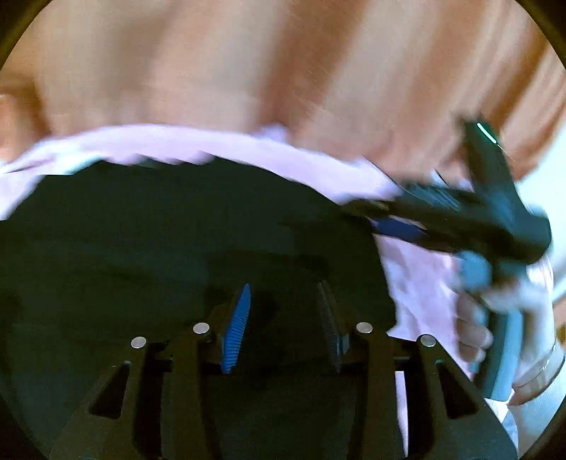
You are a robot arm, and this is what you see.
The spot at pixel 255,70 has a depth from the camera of 195 mm.
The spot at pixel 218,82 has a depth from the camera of 201 mm.
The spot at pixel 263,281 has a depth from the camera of 188 mm.
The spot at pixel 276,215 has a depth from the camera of 231 mm.
